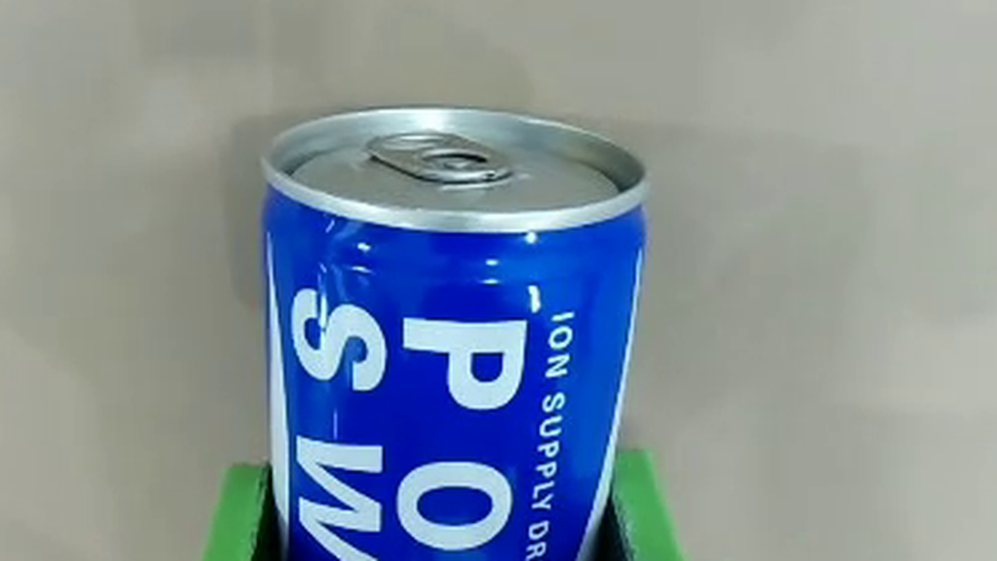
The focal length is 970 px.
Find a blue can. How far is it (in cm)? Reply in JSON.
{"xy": [453, 247], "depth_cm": 10.7}
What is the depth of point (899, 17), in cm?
13.6
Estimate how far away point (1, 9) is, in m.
0.148
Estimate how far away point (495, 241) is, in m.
0.107
